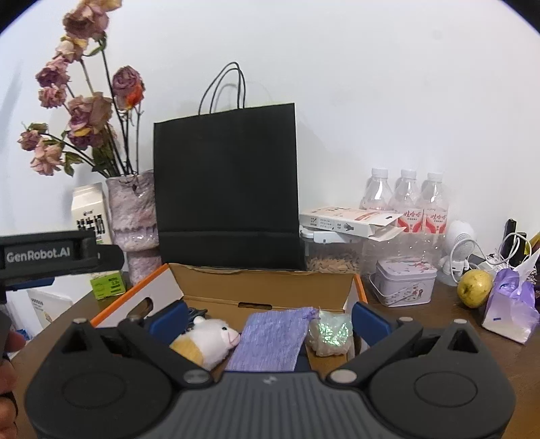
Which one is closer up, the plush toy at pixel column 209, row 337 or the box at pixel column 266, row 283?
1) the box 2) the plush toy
2)
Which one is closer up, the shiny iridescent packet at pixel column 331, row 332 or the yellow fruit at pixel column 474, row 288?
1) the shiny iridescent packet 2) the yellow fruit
1)
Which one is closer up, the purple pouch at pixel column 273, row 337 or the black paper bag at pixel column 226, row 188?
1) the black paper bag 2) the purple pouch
2)
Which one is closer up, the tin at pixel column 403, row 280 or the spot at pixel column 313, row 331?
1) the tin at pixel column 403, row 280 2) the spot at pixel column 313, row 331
2)
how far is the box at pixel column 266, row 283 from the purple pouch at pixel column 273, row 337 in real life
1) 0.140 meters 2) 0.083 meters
1)
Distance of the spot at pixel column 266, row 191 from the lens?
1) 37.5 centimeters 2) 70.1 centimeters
1)
